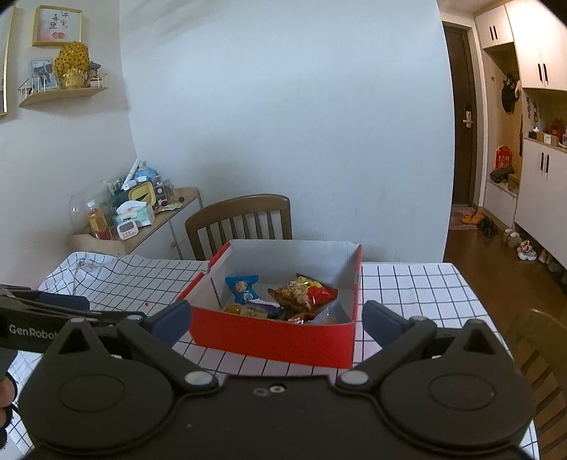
The distance between the lens and point (330, 292) is 47.7 centimeters.
The distance between the lens and point (240, 206) is 110.6 centimeters.
The distance between the lens and point (455, 338) is 6.8 centimeters.
The distance between the lens and point (163, 96) is 110.0 centimeters.
